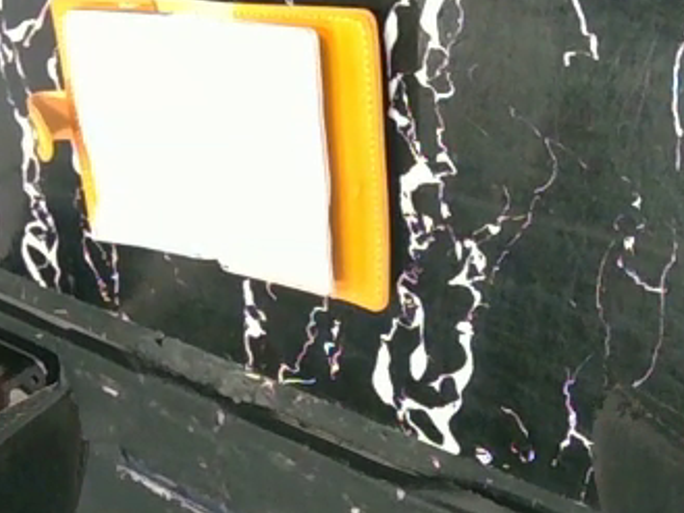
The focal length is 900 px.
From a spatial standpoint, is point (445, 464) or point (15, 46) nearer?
point (445, 464)

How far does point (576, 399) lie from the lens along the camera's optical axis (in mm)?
301

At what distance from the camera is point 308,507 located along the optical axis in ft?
1.339

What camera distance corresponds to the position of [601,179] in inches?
10.54

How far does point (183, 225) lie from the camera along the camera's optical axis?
1.163ft

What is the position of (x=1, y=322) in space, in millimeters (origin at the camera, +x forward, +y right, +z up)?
(496, -188, -37)

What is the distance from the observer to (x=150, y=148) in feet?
1.146

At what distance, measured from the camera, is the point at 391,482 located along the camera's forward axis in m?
0.375

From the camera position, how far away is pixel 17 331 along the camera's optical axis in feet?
1.611

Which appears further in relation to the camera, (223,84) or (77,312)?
(77,312)

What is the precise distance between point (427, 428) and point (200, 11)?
0.176 m

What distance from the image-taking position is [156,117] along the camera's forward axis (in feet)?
1.122

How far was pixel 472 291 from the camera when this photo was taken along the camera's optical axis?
1.013ft

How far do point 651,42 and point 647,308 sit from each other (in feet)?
0.264

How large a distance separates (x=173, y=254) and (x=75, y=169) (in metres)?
0.062

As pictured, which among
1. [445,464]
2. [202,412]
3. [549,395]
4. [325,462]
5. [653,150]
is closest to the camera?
[653,150]

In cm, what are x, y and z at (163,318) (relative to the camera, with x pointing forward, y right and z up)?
(41.0, -8.1, -2.9)

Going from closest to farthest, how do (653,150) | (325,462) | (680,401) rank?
1. (653,150)
2. (680,401)
3. (325,462)

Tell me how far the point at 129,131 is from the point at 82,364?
6.49 inches

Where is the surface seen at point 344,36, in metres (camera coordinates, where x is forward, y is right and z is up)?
(0.282, 0.001, 0.068)

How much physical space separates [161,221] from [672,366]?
19.9cm

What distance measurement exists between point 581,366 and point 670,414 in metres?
0.175

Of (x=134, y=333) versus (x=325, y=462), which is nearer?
(x=325, y=462)
